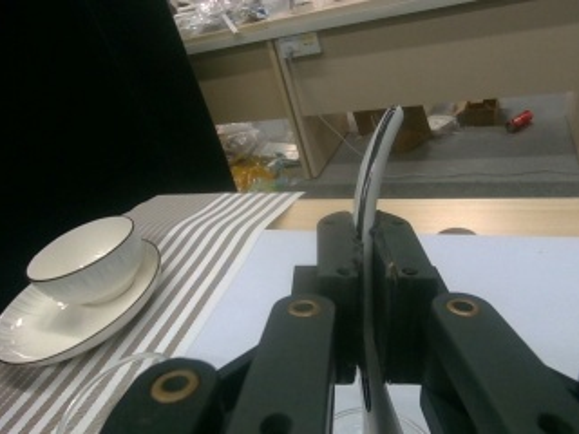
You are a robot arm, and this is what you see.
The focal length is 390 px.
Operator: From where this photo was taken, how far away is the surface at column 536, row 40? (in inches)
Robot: Estimated at 50.4 inches.
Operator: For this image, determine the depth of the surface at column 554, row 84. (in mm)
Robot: Roughly 1345 millimetres from the viewpoint.
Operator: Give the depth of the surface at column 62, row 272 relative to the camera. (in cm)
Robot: The surface at column 62, row 272 sits about 46.4 centimetres away.
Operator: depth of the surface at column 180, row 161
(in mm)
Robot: Looks like 1638 millimetres.
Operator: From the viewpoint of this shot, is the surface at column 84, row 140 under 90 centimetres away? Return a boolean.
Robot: False
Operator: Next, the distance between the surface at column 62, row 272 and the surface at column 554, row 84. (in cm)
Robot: My estimate is 160.1 centimetres.
